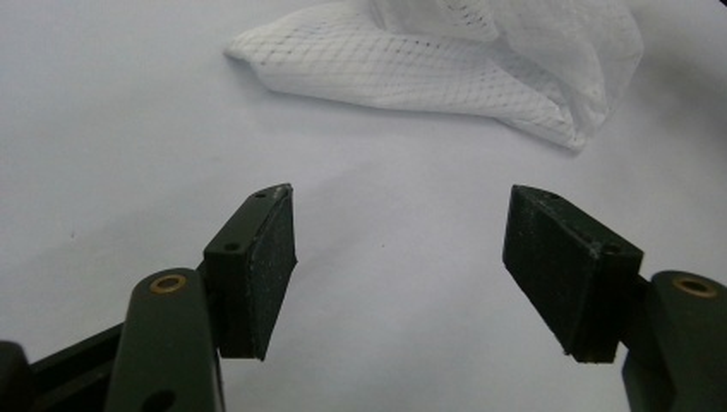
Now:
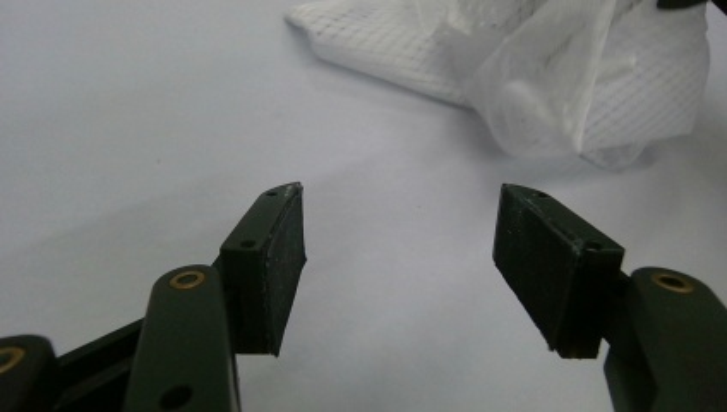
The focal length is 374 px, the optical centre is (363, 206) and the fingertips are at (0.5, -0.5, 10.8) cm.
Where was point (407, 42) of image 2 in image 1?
[364, 55]
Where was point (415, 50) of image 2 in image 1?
[374, 63]
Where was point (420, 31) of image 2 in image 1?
[378, 40]
